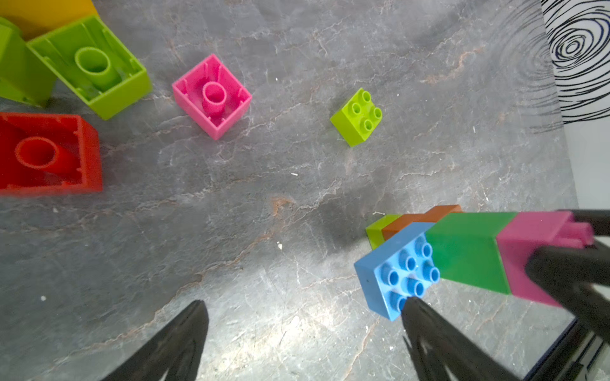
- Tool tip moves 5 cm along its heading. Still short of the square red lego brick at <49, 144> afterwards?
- No
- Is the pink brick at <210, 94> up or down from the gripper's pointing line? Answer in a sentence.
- To aim directly at the pink brick at <210, 94>, the end effector must shift, in its own frame, up.
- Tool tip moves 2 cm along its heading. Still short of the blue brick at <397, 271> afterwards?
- Yes
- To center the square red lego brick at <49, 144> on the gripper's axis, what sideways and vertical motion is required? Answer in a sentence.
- To line the gripper up with the square red lego brick at <49, 144> in its own frame, it should move 11.3 cm left and 6.3 cm up.
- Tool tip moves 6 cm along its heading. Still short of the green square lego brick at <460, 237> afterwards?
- No
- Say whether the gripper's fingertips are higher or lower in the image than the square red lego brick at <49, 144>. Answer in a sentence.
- The gripper's fingertips are lower in the image.
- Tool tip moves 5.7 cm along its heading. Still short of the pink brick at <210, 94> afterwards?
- Yes
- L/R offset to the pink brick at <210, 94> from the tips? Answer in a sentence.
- The left-right offset of the pink brick at <210, 94> with respect to the end effector is 5.7 cm left.
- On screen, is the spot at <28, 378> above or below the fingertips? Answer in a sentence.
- In the shot, the spot at <28, 378> is below the fingertips.
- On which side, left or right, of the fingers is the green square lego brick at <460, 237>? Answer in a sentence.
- With respect to the fingers, the green square lego brick at <460, 237> is located on the right.
